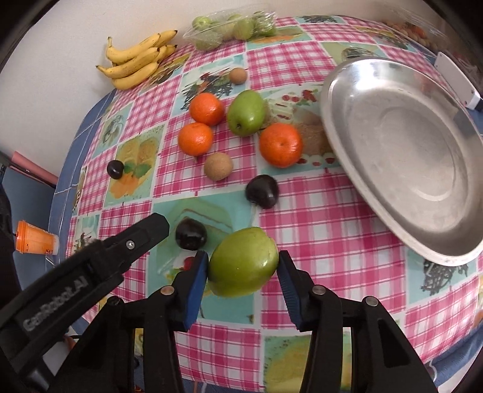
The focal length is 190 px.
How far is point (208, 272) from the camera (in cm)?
10.8
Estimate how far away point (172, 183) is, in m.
0.194
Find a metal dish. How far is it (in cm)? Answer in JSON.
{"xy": [398, 175], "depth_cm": 11.9}
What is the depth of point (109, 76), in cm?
30.7
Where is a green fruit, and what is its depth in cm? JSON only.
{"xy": [244, 261], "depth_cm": 9.9}
